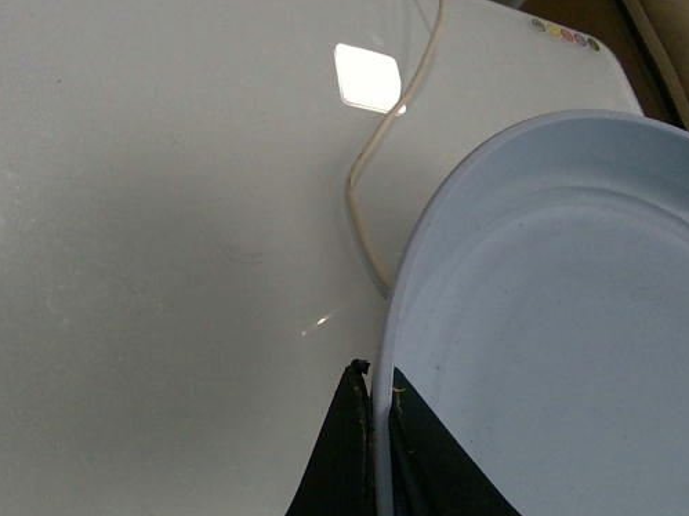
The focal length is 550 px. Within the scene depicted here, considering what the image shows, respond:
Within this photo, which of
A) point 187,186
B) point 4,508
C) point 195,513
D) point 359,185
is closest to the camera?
point 4,508

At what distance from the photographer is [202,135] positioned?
0.419 m

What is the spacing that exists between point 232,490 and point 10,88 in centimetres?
30.5

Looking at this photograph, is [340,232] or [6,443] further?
[340,232]

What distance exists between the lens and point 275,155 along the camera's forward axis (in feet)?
1.457

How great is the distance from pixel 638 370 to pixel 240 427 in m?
0.247

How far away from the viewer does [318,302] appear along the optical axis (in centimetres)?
40.3

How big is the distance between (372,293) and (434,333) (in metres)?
0.303

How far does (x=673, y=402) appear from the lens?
14.9 cm

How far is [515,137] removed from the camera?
0.129 meters

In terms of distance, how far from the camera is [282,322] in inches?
15.07

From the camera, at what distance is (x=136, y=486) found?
0.297 m

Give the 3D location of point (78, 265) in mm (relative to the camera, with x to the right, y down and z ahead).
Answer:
(-165, 5, 330)

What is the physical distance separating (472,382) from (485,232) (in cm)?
4.0

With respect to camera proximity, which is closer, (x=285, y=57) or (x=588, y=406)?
(x=588, y=406)

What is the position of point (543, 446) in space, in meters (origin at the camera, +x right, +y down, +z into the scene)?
(0.045, 0.043, 0.128)

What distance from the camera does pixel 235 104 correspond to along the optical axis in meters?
0.448

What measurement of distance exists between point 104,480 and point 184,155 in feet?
0.748

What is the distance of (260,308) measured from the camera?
379 mm

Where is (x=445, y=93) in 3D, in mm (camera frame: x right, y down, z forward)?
(106, -175, 590)

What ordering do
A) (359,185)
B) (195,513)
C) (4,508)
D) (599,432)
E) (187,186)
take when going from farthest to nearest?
1. (359,185)
2. (187,186)
3. (195,513)
4. (4,508)
5. (599,432)

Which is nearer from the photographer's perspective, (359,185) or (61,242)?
(61,242)

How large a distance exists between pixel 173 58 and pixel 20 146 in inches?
5.86
